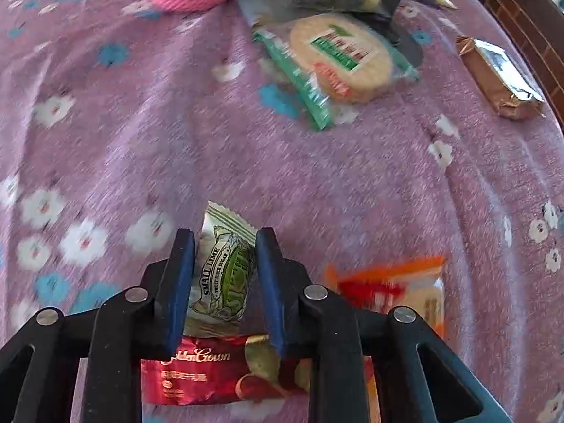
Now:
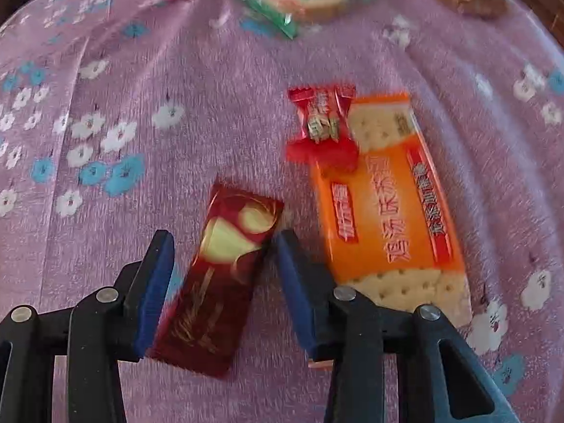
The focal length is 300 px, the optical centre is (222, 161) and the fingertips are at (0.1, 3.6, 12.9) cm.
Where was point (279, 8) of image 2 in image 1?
[310, 73]
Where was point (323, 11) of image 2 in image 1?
[362, 92]
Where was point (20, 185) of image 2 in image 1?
out of view
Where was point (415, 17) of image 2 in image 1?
[456, 117]
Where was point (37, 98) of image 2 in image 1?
out of view
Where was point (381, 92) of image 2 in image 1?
[418, 252]
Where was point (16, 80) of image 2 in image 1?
out of view
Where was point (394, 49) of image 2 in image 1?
[436, 173]
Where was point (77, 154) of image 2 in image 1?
[30, 250]
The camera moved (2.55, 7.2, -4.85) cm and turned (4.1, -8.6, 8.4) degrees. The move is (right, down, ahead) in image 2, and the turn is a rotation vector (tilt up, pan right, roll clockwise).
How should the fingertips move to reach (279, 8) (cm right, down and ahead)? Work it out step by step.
Match in image 1: (310, 73)
Lens distortion: too large to triangulate
Depth ≈ 20.9 cm
Right of the camera ≈ 4.5 cm
Down from the camera ≈ -11.9 cm
Offset = (right, down, depth) − fingertips = (4.5, -11.9, 20.9) − (0.1, 3.6, 12.9) = (4.4, -15.5, 8.0) cm
If I closed now, would that point be between the fingertips? no
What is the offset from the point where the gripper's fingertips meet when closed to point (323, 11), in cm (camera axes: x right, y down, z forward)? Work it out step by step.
Match in image 1: (362, 92)
Lens distortion: significant, but it mostly cancels in the depth
Corrected for the turn = (362, 92) rotated by (-4.1, 8.6, -8.4) degrees = (407, 85)
Shift in x = 407 − 323 = 84 px
Pixels from centre = 407 − 222 = 185 px
Depth = (focal length × move right − pixels from centre × move ahead) / shift = (300 × 2.55 − 185 × (-4.85)) / 84 = (765 − (-897.25)) / 84 = 1662.25 / 84 = 19.8 cm
Right of the camera ≈ 7.6 cm
Down from the camera ≈ -11.3 cm
Offset = (right, down, depth) − fingertips = (7.6, -11.3, 19.8) − (0.1, 3.6, 12.9) = (7.5, -14.9, 6.9) cm
If I closed now, would that point be between the fingertips? no
